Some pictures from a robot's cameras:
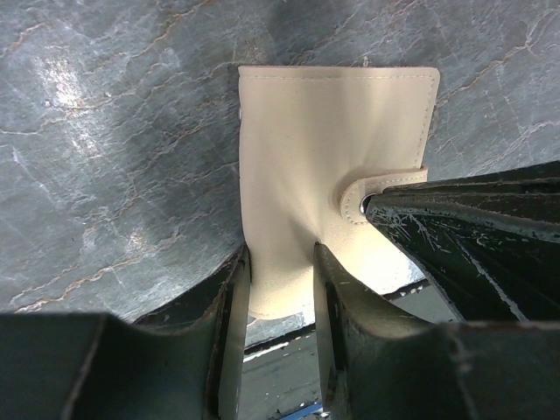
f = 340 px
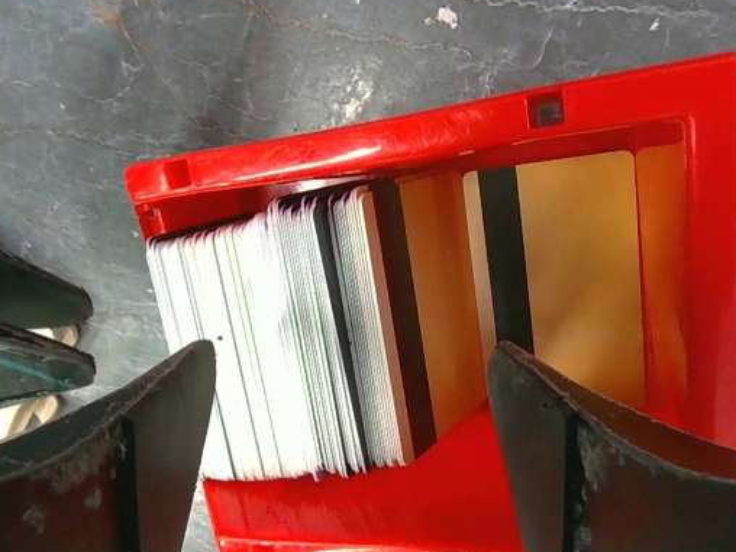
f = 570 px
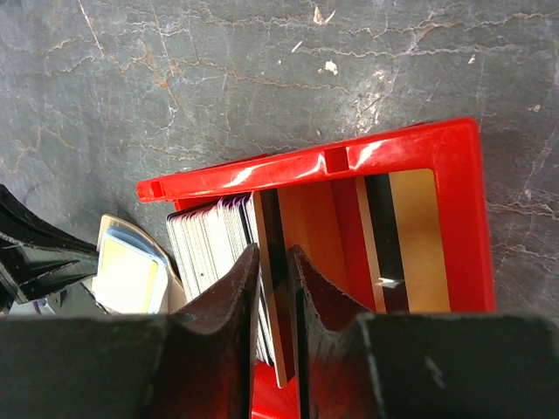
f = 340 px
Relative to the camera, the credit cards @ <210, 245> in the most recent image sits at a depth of 0.176 m.
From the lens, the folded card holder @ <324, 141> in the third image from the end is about 0.126 m away.
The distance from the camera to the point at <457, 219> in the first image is 0.097 m.
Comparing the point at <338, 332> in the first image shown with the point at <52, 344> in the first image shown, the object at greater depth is the point at <338, 332> in the first image shown.
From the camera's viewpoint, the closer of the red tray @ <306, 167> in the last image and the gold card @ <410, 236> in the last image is the red tray.
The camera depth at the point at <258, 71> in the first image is 0.114 m.
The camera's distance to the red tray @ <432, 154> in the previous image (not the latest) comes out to 0.125 m.
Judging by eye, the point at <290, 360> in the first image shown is 0.190 m from the camera.
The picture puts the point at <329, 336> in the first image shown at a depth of 0.085 m.
